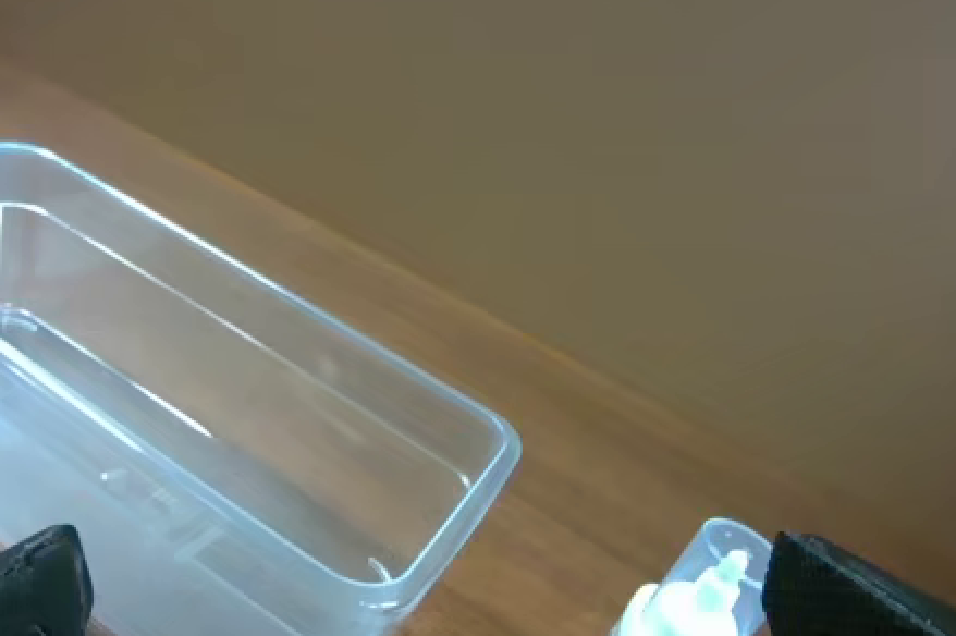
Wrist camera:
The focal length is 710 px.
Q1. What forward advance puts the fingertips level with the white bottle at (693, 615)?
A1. 89 mm

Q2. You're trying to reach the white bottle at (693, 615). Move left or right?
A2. right

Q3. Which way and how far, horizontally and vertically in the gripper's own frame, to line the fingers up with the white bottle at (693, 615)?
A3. right 77 mm, down 109 mm

